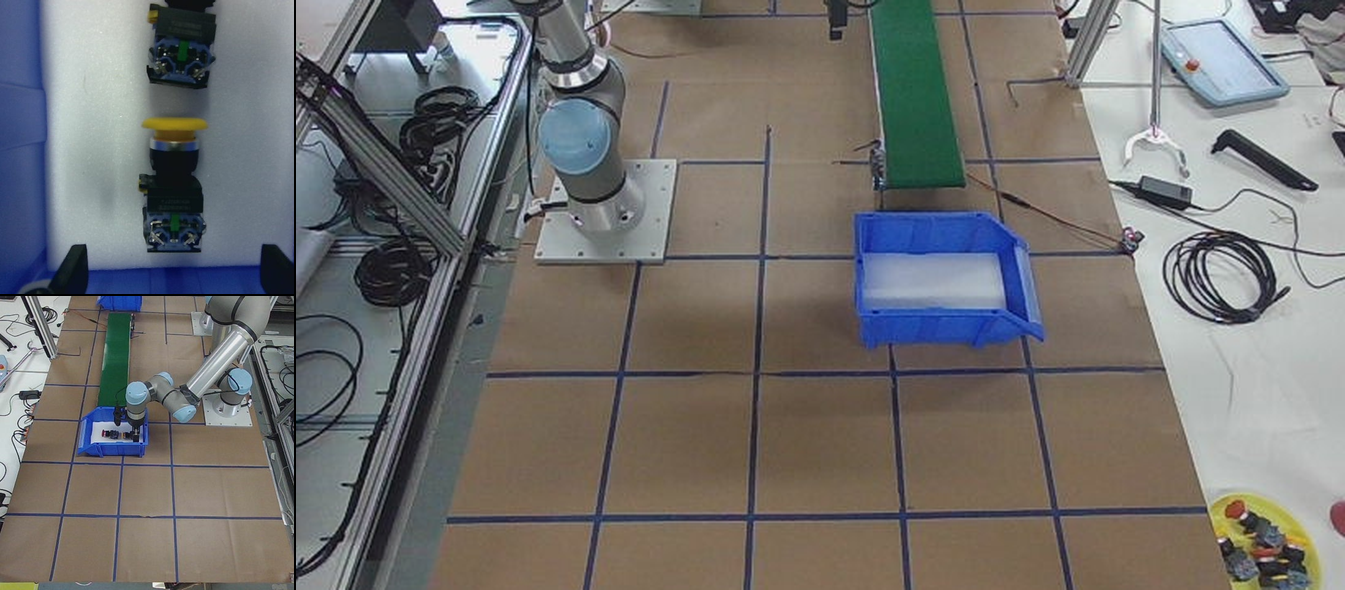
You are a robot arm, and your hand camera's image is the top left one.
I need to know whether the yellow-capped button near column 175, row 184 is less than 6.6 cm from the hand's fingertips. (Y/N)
Y

